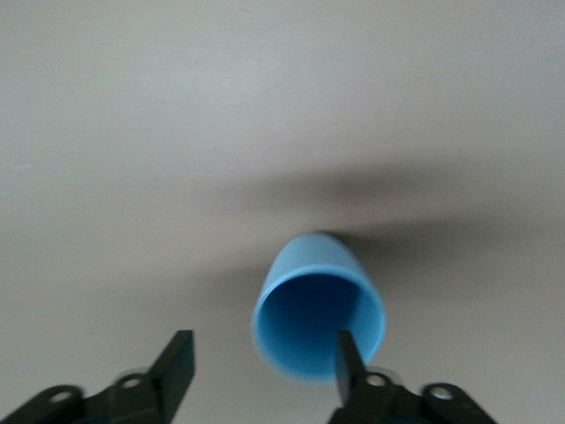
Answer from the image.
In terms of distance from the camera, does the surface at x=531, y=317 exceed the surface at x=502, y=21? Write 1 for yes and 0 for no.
1
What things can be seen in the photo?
A blue cup and black gripper fingers
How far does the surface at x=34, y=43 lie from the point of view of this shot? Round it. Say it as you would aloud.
Twenty-five centimetres
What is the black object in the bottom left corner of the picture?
A gripper finger
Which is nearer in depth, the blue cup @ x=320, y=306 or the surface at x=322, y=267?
The surface at x=322, y=267
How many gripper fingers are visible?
Two
